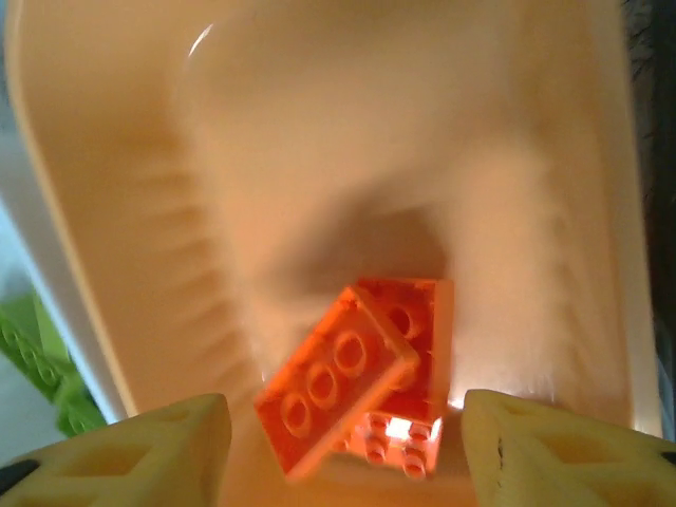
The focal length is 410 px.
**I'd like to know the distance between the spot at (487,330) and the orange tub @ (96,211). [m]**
0.152m.

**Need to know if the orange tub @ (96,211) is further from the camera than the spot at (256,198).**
Nope.

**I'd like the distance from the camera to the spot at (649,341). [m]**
0.083m.

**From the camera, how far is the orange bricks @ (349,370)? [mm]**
134mm.

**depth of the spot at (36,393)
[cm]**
26.8cm.

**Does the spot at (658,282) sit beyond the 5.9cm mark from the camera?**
Yep.

